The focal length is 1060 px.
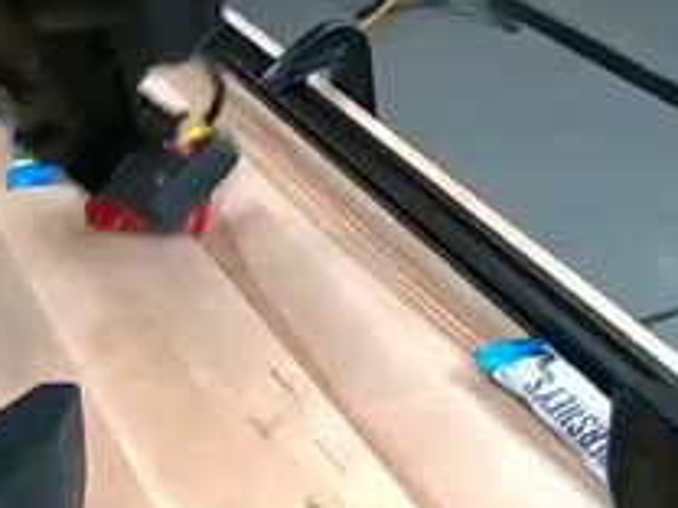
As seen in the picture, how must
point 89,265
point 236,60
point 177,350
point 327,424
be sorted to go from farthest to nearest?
point 236,60 → point 89,265 → point 177,350 → point 327,424

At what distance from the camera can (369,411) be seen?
455 mm

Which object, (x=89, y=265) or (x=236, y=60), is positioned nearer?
(x=89, y=265)

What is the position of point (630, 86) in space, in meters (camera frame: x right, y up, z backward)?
(0.628, 0.365, -2.340)

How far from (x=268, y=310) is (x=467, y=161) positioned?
1.675 metres

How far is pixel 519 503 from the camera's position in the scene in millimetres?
412

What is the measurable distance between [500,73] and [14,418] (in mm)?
2407

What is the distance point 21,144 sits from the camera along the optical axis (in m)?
0.482

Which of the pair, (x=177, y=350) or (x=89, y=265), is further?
(x=89, y=265)

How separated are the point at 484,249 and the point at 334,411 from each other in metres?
0.115

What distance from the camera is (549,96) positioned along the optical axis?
7.670ft

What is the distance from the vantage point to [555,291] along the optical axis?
479mm

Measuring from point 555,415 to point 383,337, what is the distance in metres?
0.092

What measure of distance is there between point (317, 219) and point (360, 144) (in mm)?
61

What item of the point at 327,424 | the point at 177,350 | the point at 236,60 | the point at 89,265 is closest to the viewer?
the point at 327,424

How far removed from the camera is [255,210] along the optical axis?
57.6 cm

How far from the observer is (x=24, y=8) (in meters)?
0.405

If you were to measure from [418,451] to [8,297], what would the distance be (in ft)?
0.754

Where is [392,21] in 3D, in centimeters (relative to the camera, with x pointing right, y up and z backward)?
(13.1, 59.0, -268.3)

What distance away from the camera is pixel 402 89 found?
7.848 feet

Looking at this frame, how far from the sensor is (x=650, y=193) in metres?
2.030

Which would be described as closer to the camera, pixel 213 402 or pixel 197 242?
pixel 213 402

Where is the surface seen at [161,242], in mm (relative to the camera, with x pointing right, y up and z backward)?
(-96, 6, -559)
